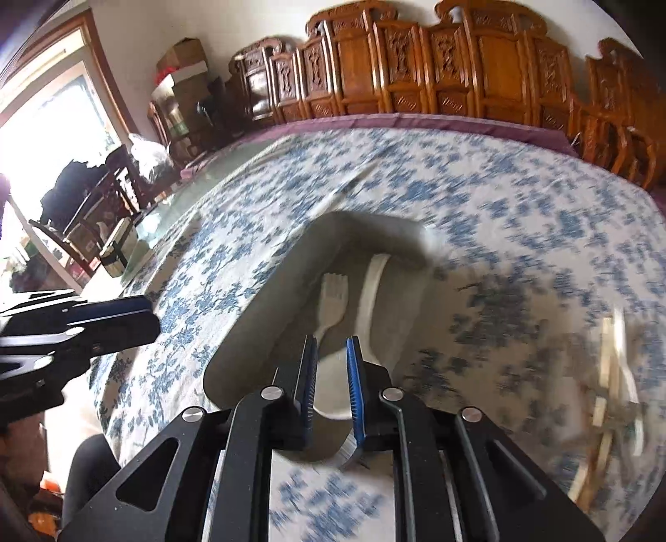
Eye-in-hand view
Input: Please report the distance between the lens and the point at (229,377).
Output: 185 mm
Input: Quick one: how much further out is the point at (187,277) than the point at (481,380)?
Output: 185 mm
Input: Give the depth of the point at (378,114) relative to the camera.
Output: 1026 mm
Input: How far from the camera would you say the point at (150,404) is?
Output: 216 mm
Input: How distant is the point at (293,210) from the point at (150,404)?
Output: 337 mm
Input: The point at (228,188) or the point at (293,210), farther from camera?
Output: the point at (228,188)
